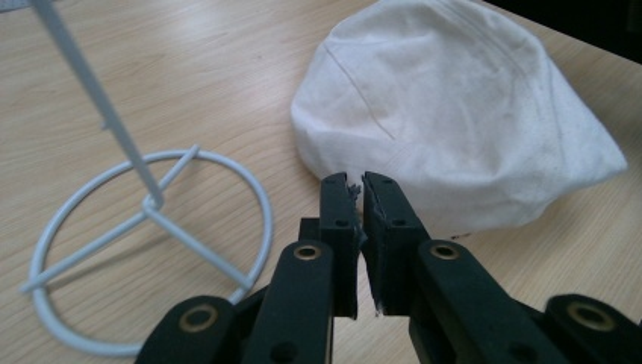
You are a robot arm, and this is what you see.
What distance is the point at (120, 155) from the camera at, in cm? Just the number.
24.0
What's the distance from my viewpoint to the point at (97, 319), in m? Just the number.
0.169
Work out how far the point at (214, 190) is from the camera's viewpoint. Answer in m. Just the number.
0.223
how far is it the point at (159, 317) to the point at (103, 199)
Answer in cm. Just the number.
9.5
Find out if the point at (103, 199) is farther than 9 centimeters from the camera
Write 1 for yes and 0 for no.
1
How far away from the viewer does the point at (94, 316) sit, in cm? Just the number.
17.0
